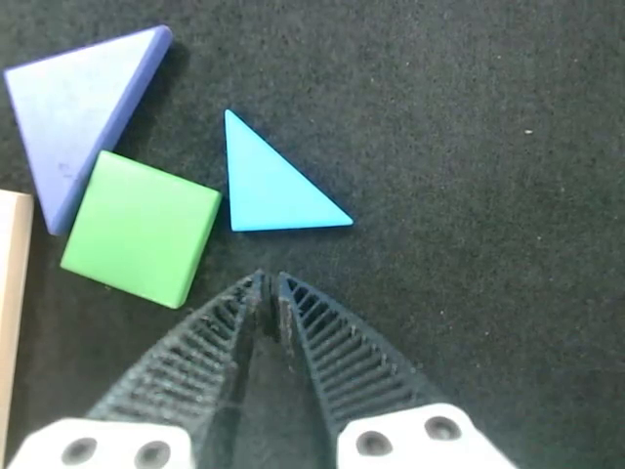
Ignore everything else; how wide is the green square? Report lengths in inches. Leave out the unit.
1.5
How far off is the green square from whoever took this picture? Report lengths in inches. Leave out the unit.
5.1
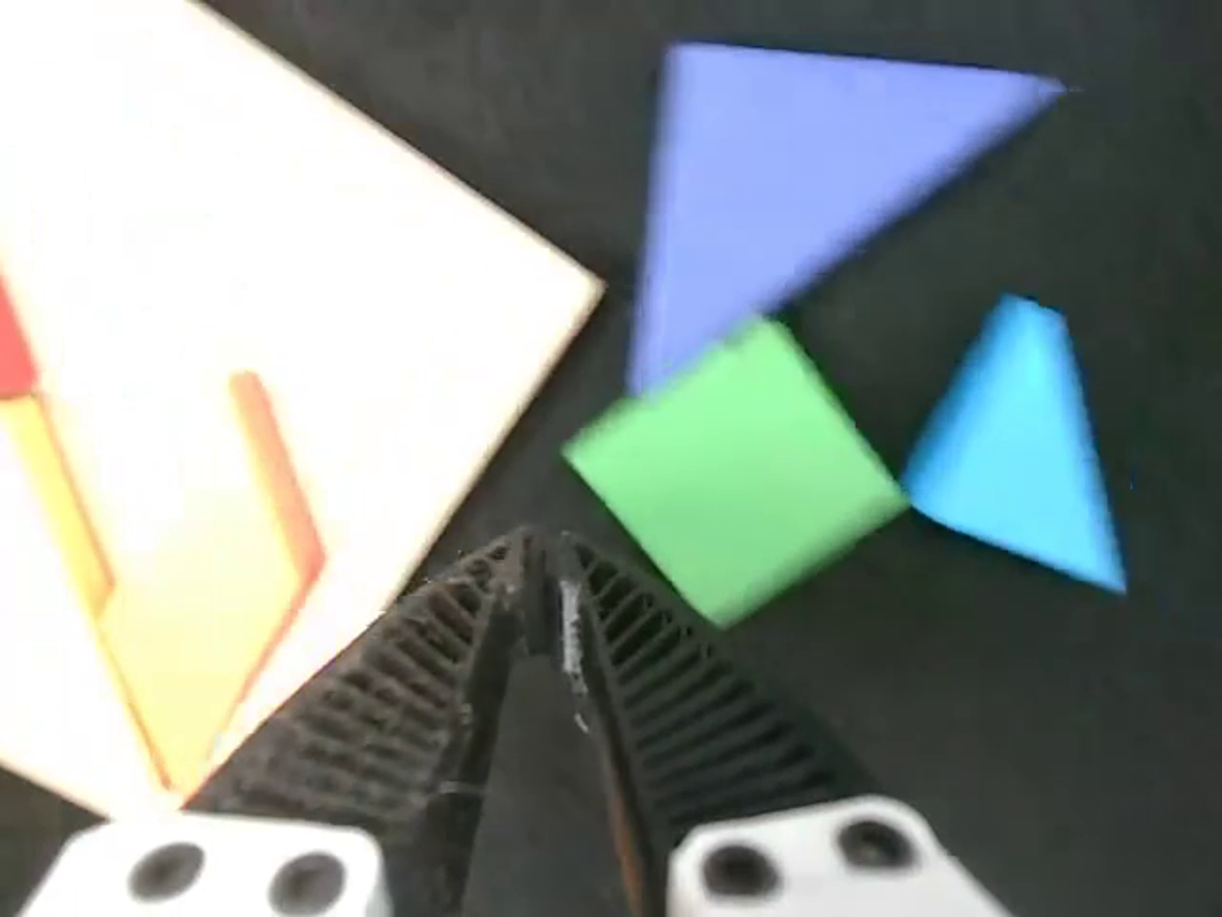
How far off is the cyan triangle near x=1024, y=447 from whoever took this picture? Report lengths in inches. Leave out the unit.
5.1
